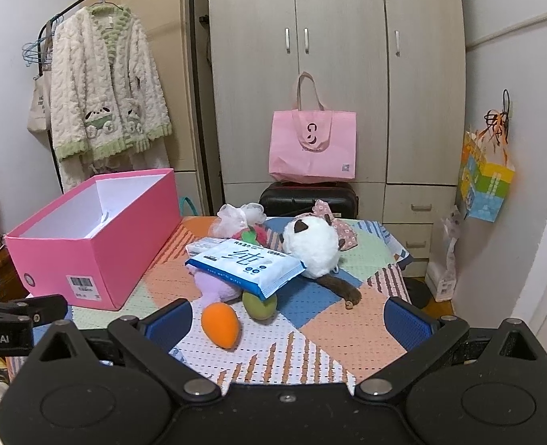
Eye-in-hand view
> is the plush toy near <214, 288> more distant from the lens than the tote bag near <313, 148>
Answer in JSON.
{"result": false}
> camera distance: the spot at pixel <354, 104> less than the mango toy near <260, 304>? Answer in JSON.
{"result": false}
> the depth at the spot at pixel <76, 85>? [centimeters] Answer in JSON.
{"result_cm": 80}
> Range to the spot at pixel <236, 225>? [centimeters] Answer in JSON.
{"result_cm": 47}
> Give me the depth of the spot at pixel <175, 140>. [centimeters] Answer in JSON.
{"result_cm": 134}
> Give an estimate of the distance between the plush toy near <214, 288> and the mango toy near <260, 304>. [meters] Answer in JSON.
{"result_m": 0.06}
